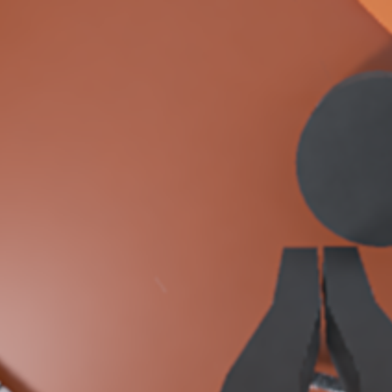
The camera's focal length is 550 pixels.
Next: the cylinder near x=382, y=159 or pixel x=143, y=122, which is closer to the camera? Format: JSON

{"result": "cylinder near x=382, y=159"}

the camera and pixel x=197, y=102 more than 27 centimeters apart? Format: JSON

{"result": false}

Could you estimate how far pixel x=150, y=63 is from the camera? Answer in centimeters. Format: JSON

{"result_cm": 13.4}

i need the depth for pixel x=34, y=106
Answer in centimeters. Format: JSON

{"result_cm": 14.6}

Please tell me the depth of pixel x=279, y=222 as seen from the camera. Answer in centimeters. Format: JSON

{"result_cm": 13.5}

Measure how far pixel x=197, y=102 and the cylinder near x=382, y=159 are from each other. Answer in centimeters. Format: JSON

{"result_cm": 5.1}

